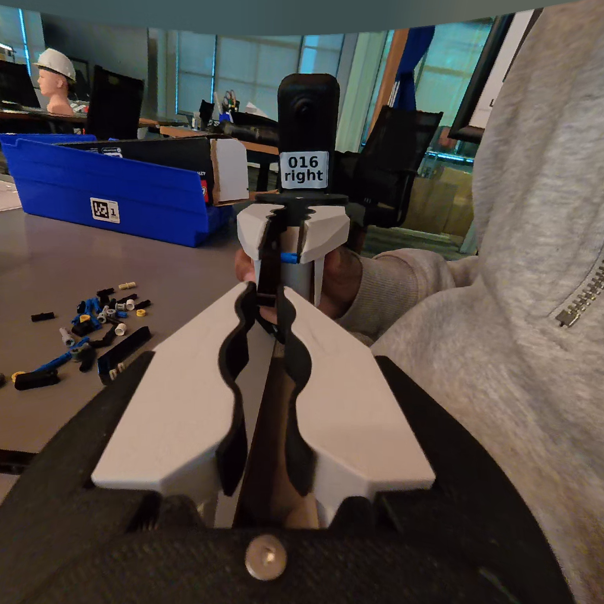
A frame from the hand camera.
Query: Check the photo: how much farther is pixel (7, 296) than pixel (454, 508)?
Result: 225 millimeters
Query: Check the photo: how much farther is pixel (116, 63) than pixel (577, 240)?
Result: 4637 millimeters
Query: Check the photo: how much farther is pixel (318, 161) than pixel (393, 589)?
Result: 242 millimeters
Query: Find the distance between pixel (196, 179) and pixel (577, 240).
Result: 395 millimeters
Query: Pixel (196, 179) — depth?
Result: 432 millimeters
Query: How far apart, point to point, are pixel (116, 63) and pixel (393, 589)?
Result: 6367 millimeters
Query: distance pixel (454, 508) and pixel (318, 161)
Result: 271 millimeters
